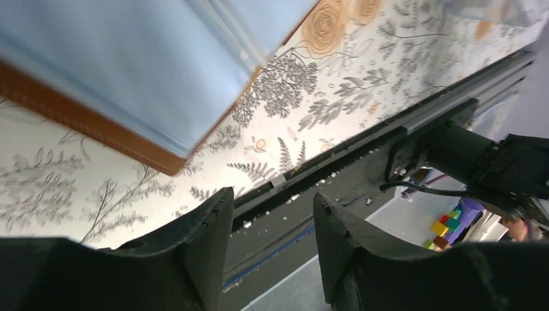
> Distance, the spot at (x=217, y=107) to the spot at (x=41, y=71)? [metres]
About 0.081 m
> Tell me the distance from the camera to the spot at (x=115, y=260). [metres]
About 0.043 m
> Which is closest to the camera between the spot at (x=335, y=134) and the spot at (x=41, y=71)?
The spot at (x=41, y=71)
